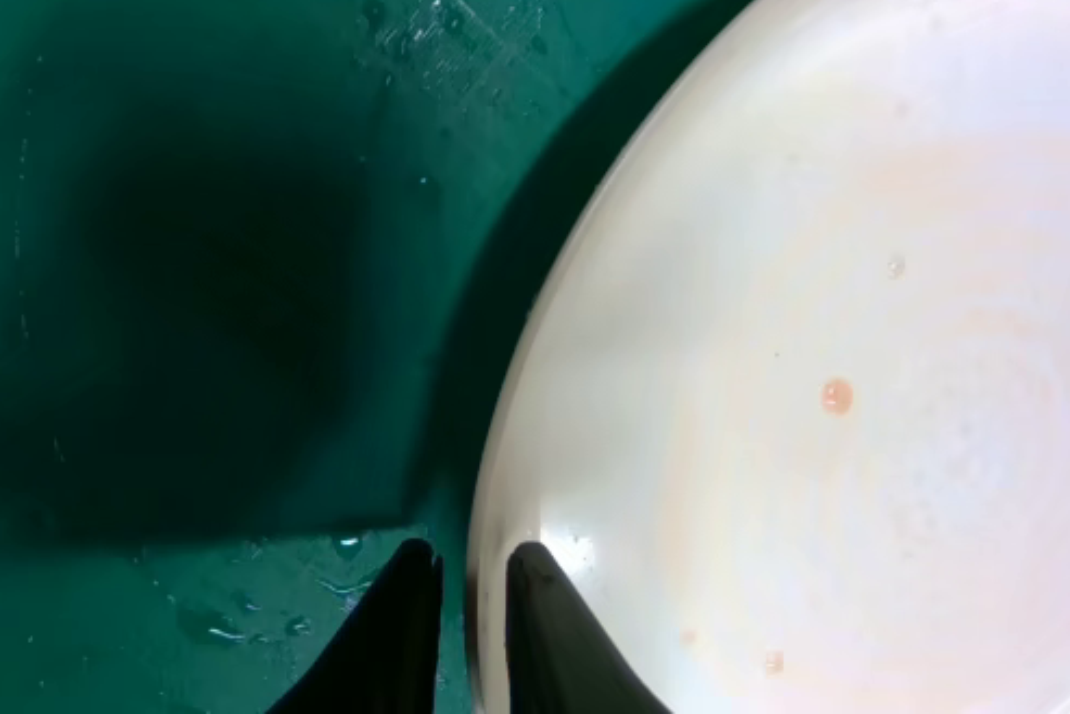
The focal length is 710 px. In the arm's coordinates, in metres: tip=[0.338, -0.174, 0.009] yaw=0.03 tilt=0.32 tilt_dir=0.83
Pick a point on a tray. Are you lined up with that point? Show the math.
Tray: pixel (841, 324)
Where the gripper would land: (450, 528)
Offset right in the picture: about 0.060 m
Offset up in the picture: about 0.031 m
Picture right, in the arm's axes = (cos(yaw), sin(yaw)) = (cos(0.03), sin(0.03)) = (1.000, 0.030)
Picture up, in the arm's axes = (-sin(yaw), cos(yaw)) = (-0.030, 1.000)
Move = offset right * picture right + offset up * picture up = 0.060 * (1.000, 0.030) + 0.031 * (-0.030, 1.000) = (0.059, 0.033) m
Target = tip + move = (0.338, -0.174) + (0.059, 0.033) = (0.397, -0.141) m
Length of the move = sqrt(0.059^2 + 0.033^2) = 0.068 m
Lined up (within 0.02 m)? 0.068 >= 0.02, so no
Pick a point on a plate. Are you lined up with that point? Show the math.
Plate: pixel (819, 367)
Where the gripper would land: (450, 528)
Offset right in the picture: about 0.058 m
Offset up in the picture: about 0.024 m
Picture right, in the arm's axes = (cos(yaw), sin(yaw)) = (cos(0.03), sin(0.03)) = (1.000, 0.030)
Picture up, in the arm's axes = (-sin(yaw), cos(yaw)) = (-0.030, 1.000)
Move = offset right * picture right + offset up * picture up = 0.058 * (1.000, 0.030) + 0.024 * (-0.030, 1.000) = (0.057, 0.026) m
Target = tip + move = (0.338, -0.174) + (0.057, 0.026) = (0.395, -0.148) m
Length of the move = sqrt(0.057^2 + 0.026^2) = 0.063 m
Lined up (within 0.02 m)? 0.063 >= 0.02, so no
